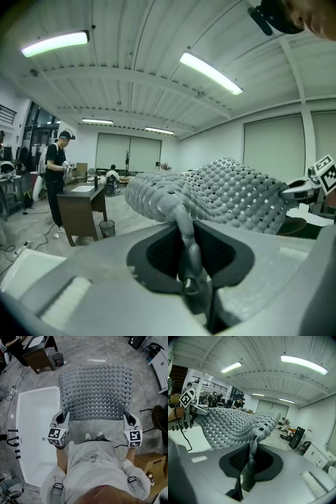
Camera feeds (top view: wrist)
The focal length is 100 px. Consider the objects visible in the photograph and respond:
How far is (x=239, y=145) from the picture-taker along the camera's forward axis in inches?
87.49

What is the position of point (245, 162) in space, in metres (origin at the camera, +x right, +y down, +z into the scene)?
(2.033, -0.140, 2.136)

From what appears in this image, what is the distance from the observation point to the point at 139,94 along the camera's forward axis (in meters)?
2.181

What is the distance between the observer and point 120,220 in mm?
1834

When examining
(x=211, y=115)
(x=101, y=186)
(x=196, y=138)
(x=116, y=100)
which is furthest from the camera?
(x=196, y=138)

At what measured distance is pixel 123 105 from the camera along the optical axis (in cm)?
269.2

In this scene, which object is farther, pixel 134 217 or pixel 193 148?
pixel 193 148

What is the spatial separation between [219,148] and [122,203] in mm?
3419

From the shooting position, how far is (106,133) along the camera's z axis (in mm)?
4217

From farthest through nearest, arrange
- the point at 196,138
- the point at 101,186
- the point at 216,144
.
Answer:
the point at 196,138
the point at 216,144
the point at 101,186

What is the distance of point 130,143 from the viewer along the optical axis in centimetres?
455.0

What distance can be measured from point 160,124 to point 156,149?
1480 millimetres

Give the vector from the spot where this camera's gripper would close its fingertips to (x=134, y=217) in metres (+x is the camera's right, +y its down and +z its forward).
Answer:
(-0.781, 1.009, 1.890)

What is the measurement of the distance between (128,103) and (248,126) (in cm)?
347.4

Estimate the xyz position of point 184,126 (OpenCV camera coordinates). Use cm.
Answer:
(64.5, -166.9, 377.7)

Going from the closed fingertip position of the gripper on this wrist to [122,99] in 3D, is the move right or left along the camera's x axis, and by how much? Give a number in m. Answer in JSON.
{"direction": "left", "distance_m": 1.352}

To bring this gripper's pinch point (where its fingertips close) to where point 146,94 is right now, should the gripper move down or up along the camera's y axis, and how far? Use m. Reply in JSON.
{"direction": "up", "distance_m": 1.890}

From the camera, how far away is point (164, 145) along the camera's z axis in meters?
4.889

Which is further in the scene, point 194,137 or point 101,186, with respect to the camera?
point 194,137

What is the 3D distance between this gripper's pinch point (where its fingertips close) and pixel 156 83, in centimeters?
218.8

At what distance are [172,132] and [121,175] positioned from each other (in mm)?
3072

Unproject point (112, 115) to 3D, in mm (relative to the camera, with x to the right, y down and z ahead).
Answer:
(-1930, -1757, 3008)

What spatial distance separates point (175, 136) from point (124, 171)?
2.990 metres

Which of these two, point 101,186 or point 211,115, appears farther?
point 211,115

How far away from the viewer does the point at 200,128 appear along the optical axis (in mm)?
3580

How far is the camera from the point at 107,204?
2.506m

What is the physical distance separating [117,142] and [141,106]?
7.767ft
